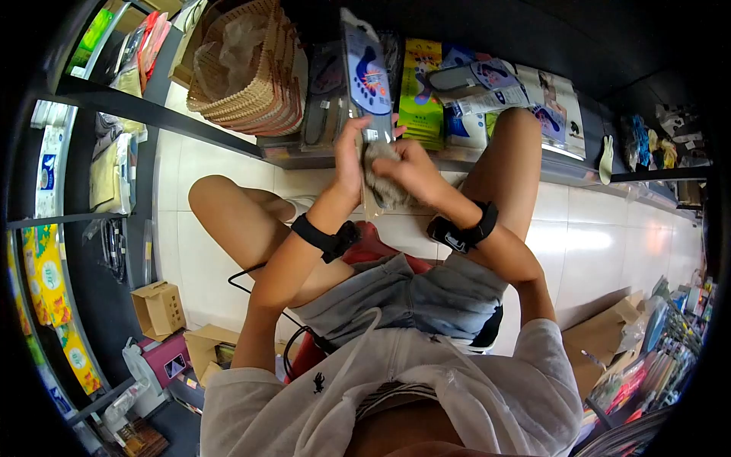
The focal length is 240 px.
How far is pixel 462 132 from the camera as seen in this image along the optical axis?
47.7 cm

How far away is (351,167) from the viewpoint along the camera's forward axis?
264 mm

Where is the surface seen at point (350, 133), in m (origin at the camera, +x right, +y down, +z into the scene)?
(-0.015, -0.103, 0.253)

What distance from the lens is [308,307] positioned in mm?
358

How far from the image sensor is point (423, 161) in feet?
0.831

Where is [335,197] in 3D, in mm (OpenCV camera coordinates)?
(-34, -31, 276)

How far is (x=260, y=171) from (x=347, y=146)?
703mm

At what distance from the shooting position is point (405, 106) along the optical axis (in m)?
0.466

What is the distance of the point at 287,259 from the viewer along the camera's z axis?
30.3cm

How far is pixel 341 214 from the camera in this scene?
0.967 ft

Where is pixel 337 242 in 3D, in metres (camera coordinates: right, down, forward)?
(-0.037, 0.025, 0.324)

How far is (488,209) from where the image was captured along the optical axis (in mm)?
268

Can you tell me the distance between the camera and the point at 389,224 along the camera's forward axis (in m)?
0.823

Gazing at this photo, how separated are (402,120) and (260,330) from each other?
1.529ft

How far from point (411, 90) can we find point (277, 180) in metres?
0.573
